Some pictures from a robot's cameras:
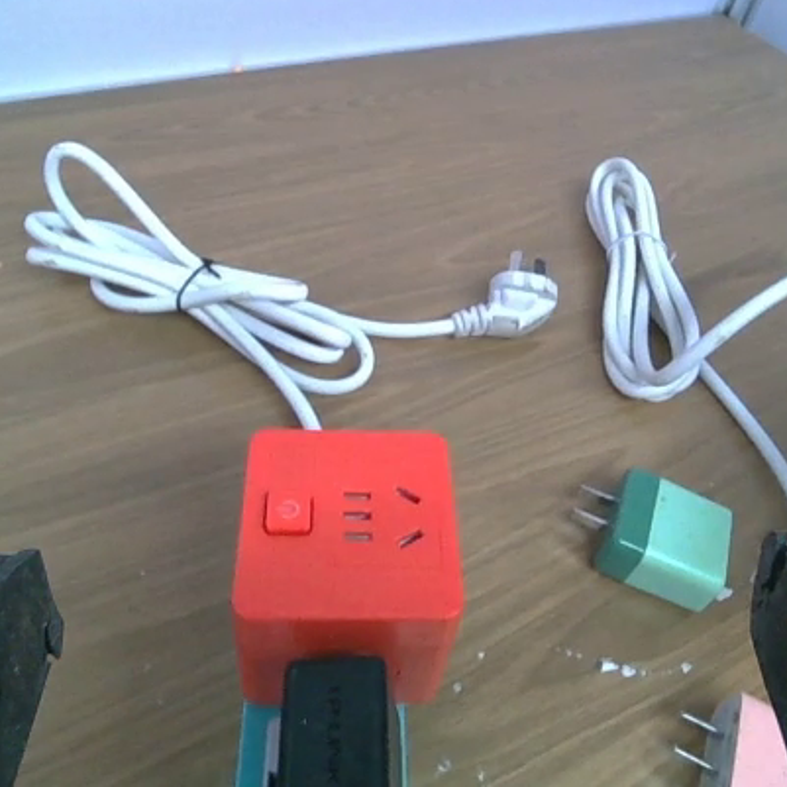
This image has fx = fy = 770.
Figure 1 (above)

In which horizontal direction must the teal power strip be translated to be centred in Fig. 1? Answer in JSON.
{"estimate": "right"}
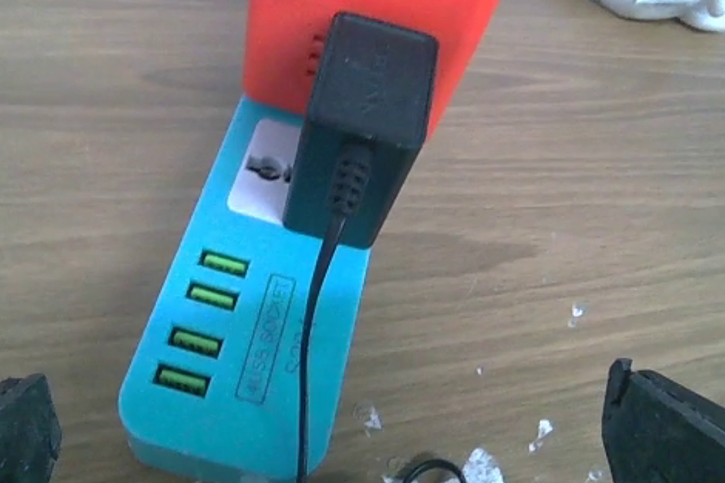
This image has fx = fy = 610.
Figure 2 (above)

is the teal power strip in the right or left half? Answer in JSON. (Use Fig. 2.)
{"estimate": "left"}
